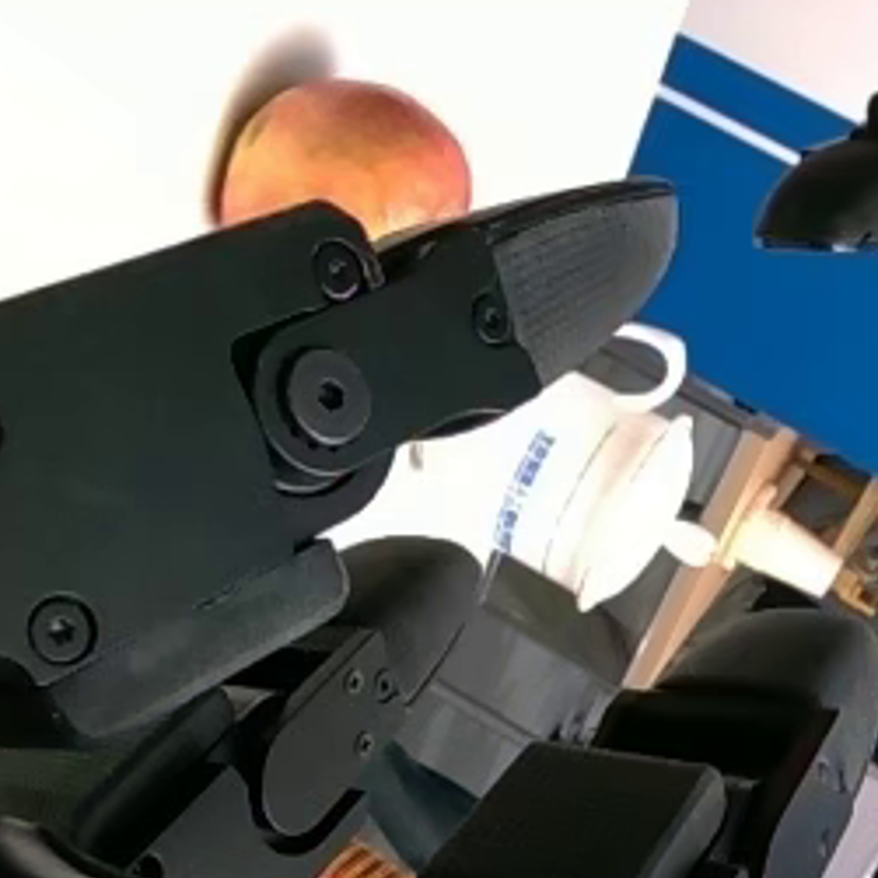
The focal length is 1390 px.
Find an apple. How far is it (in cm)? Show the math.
Location: (362, 148)
Edge pixels: (233, 148), (467, 170)
Span in pixels = √((467 − 233)² + (170 − 148)²) = 235 px
Real span ≈ 6.5 cm
Distance = focal length × real span / span in pixels = 1390 × 6.5 / 235 = 38.4 cm
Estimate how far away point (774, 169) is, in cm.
117.5
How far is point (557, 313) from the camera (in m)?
0.105
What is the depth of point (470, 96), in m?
0.508
